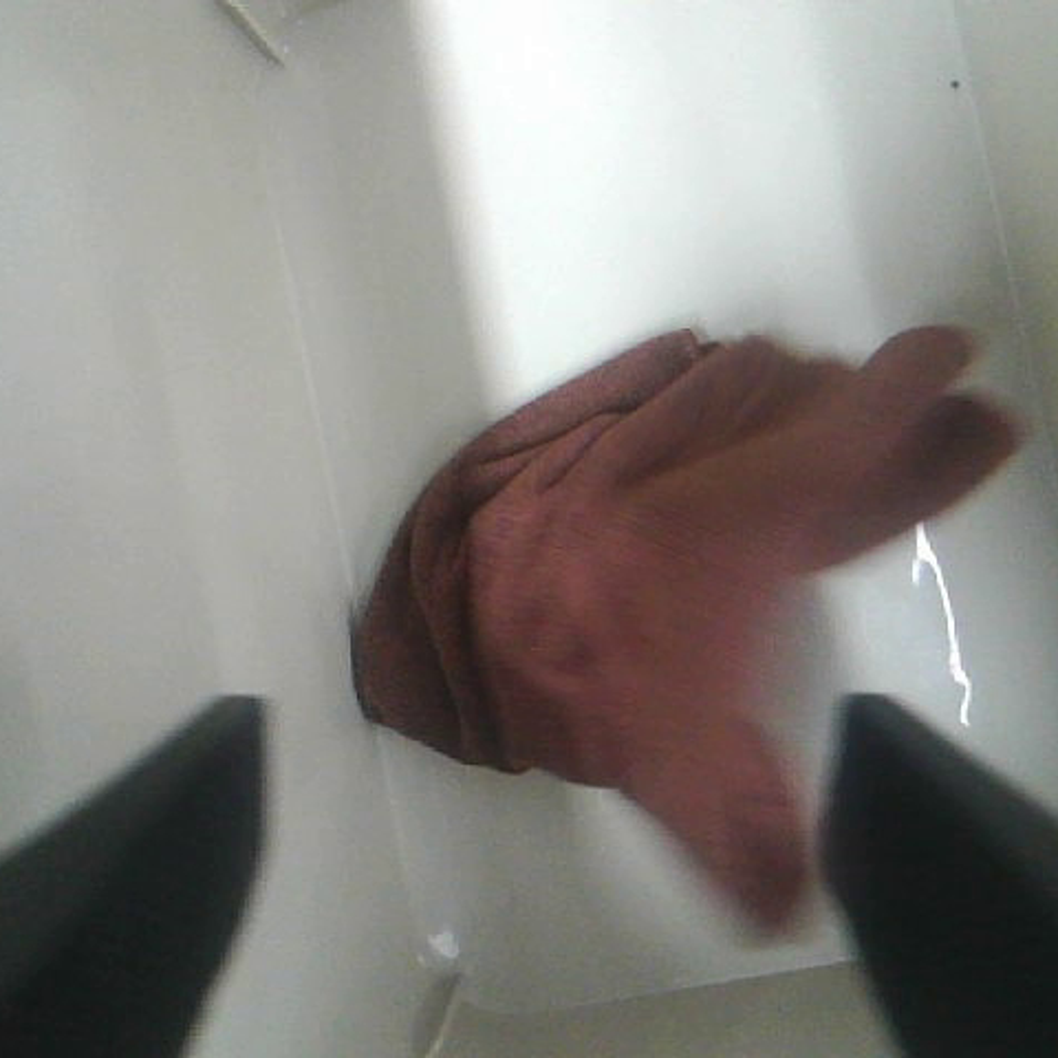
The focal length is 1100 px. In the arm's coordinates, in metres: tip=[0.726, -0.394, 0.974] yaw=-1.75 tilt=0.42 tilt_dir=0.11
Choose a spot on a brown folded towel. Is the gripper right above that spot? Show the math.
Brown folded towel: at (594, 598)
Spot straight below the gripper: (619, 628)
Error right in the picture ≈ -0.007 m
Error up in the picture ≈ 0.009 m
Picture right, in the arm's axes = (cos(yaw), sin(yaw)) = (cos(-1.75), sin(-1.75)) = (-0.178, -0.984)
Picture up, in the arm's axes = (-sin(yaw), cos(yaw)) = (0.984, -0.178)
Move = error right * picture right + error up * picture up = -0.007 * (-0.178, -0.984) + 0.009 * (0.984, -0.178) = (0.010, 0.005) m
Goal = tip + move = (0.726, -0.394) + (0.010, 0.005) = (0.736, -0.389) m
Length of the move = sqrt(0.010^2 + 0.005^2) = 0.011 m
Lined up (within 0.02 m)? 0.011 < 0.02, so yes
